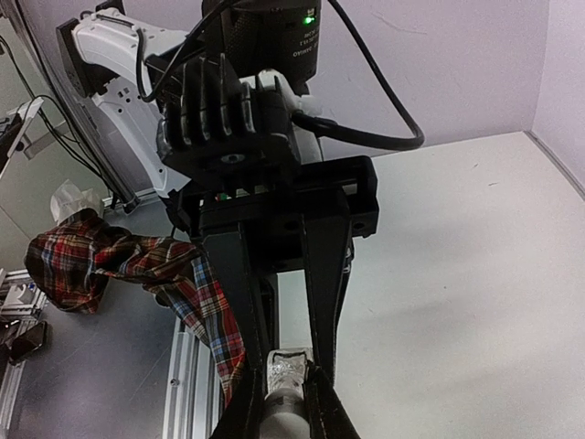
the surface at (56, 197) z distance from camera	26.3 in
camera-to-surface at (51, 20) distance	16.5 in
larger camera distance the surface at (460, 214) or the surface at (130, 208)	The surface at (130, 208)
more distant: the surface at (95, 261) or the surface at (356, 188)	The surface at (95, 261)
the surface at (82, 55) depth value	11.4 in
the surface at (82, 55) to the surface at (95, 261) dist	15.8 in
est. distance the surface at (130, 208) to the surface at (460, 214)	29.1 in
